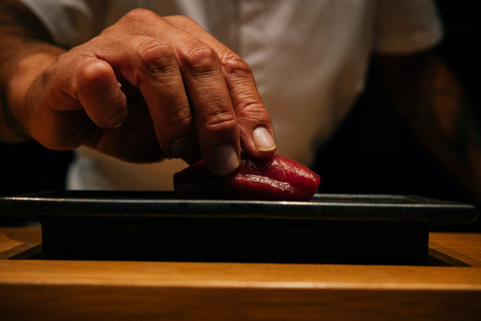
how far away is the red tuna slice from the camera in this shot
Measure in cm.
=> 25.2 cm.
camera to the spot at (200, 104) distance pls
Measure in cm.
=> 25.4 cm.
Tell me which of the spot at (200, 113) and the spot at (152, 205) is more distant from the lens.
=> The spot at (200, 113).
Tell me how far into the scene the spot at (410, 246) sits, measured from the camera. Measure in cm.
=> 22.5 cm.
